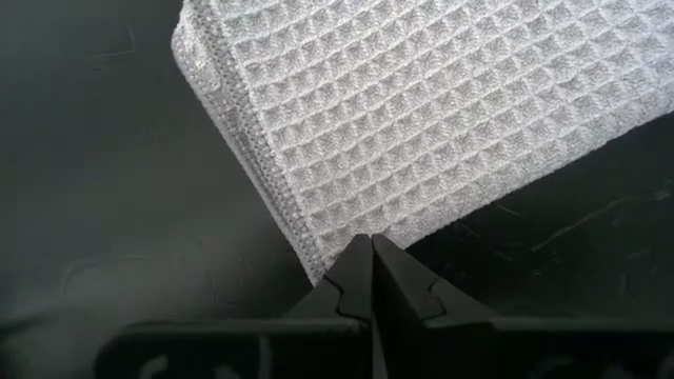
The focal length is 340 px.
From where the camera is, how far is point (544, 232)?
113mm

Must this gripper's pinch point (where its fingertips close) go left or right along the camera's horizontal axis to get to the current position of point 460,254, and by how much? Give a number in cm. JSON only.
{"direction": "right", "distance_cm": 3.2}

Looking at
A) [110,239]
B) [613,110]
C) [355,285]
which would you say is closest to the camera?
[355,285]

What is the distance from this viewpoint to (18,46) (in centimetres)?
13.7

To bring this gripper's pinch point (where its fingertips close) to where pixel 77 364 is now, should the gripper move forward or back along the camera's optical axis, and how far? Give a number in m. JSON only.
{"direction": "forward", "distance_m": 0.025}

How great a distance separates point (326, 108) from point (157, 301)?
97 millimetres

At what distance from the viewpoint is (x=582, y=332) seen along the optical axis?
0.114 ft

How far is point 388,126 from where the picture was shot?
4.48 inches

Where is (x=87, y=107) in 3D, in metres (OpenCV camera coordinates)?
(-0.100, -0.033, 0.134)

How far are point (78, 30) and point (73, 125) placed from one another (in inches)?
1.49

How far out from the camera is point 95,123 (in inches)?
5.24

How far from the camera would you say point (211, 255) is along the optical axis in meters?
0.126

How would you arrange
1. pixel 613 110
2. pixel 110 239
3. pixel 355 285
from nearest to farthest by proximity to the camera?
pixel 355 285, pixel 613 110, pixel 110 239

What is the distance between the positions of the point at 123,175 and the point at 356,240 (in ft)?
0.317

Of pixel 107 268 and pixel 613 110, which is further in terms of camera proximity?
pixel 107 268

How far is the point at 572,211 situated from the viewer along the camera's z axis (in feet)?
0.364

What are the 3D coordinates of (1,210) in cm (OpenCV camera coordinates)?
(-13.9, 0.7, 13.8)

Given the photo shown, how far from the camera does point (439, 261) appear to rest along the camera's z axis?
11.9 centimetres

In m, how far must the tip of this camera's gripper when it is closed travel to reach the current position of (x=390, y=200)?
0.018

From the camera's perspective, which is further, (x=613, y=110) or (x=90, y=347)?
(x=90, y=347)

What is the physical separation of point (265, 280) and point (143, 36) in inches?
4.12

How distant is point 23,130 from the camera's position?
13.7 centimetres

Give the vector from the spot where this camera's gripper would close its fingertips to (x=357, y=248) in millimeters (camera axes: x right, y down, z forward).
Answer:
(-5, -4, -18)

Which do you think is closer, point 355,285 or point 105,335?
point 355,285

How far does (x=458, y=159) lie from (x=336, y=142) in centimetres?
4.1

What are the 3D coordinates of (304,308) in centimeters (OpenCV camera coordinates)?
(-0.6, 2.1, 6.1)
